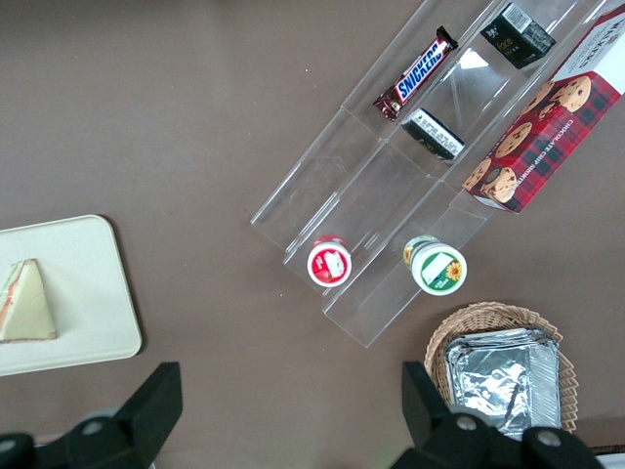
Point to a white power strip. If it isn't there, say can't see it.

can't see it

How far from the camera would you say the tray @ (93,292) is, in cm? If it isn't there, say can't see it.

Approx. 66.8 cm

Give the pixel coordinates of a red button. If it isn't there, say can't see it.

can't see it

